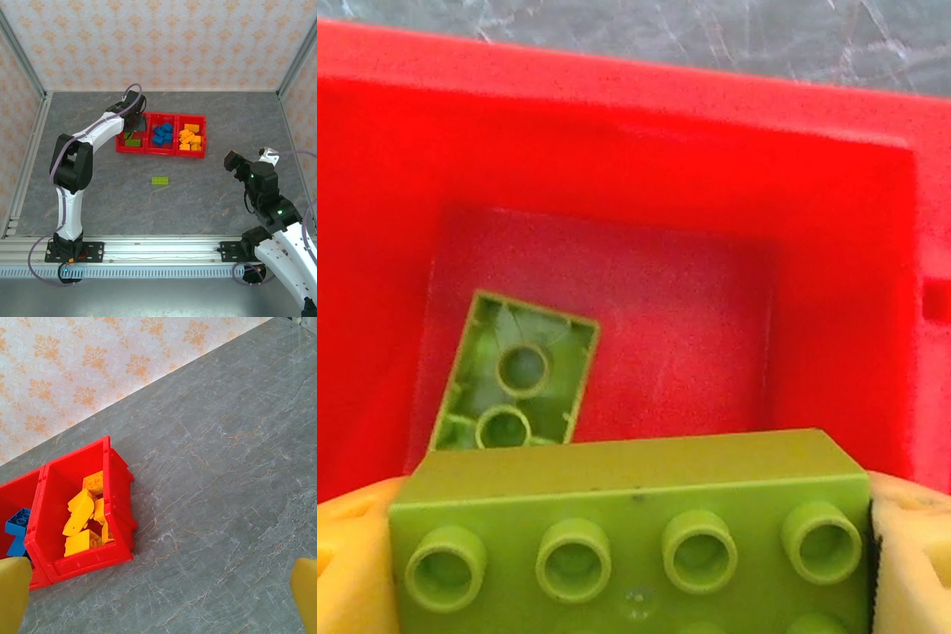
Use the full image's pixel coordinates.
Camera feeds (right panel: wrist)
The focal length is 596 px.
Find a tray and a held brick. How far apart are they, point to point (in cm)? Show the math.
Tray: pixel (612, 84), depth ≈ 9.6 cm
Held brick: pixel (627, 493), depth ≈ 7.7 cm
Gap across the image ≈ 6.0 cm
Depth gap = 9.6 - 7.7 = 1.9 cm
Distance = √(gap across the image² + depth gap²) = √(6.0² + 1.9²) = 6.3 cm
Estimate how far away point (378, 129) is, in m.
0.10
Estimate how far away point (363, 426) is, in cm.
12.8
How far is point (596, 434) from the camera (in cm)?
16.4
